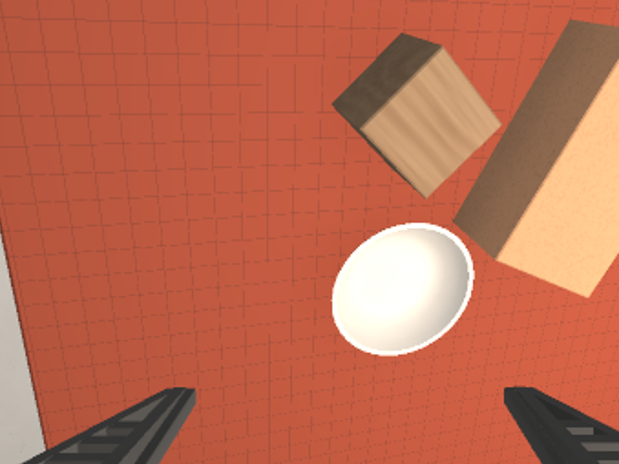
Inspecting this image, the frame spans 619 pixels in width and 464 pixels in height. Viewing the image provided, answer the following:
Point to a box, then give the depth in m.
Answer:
(585, 154), 0.287 m

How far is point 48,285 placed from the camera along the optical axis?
12.19 inches

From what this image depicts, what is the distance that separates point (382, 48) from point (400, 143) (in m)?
0.06

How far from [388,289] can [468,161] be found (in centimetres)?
9.0

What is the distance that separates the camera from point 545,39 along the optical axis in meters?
0.31

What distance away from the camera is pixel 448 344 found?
38.9 centimetres

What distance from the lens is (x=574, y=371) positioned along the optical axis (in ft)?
1.41

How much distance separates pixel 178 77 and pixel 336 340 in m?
0.18

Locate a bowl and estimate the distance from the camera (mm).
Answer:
(402, 289), 357 mm

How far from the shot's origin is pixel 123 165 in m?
0.29

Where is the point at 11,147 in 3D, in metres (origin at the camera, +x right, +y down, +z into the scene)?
(-0.136, -0.039, 0.278)

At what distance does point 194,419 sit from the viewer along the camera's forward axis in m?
0.37

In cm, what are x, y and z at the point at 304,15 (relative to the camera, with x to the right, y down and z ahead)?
(-0.2, -10.4, 28.2)

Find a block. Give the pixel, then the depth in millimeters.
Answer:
(417, 112), 260 millimeters

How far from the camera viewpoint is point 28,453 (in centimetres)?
116.6

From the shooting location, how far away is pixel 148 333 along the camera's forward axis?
0.33 metres
